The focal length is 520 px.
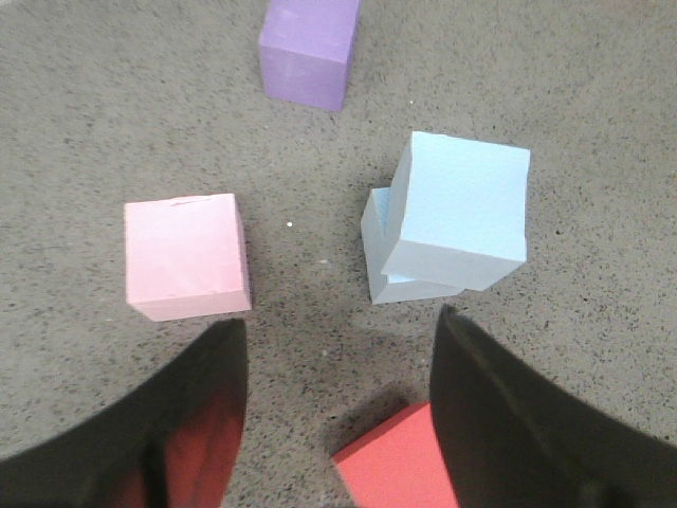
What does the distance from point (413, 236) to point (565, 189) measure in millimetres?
208

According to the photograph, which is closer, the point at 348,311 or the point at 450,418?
the point at 450,418

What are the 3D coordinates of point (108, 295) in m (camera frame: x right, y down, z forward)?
(-0.151, 0.043, 0.341)

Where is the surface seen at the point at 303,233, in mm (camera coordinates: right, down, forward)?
(-26, 2, 365)

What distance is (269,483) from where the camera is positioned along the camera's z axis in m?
0.31

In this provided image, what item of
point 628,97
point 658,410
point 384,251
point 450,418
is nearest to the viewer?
point 450,418

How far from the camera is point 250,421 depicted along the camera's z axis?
12.60 inches

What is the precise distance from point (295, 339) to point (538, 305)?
16.9 centimetres

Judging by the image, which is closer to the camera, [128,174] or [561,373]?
[561,373]

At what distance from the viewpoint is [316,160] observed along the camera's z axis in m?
0.39

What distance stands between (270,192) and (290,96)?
0.08 m

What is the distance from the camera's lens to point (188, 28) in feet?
1.36

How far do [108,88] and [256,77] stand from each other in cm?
11.0

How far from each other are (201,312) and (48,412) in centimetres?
10.6

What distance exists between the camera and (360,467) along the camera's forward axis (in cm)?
26.1

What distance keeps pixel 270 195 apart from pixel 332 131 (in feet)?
0.23

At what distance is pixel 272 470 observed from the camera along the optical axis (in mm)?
311

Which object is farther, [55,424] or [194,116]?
[194,116]

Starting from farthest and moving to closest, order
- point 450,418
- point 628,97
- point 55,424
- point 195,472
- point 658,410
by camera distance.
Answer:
point 628,97 → point 658,410 → point 55,424 → point 450,418 → point 195,472

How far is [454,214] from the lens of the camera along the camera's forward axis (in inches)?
9.61

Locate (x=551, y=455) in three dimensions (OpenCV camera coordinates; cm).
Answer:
(2.8, 3.0, 7.0)

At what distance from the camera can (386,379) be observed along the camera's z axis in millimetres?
334

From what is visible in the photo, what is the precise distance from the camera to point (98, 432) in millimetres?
73
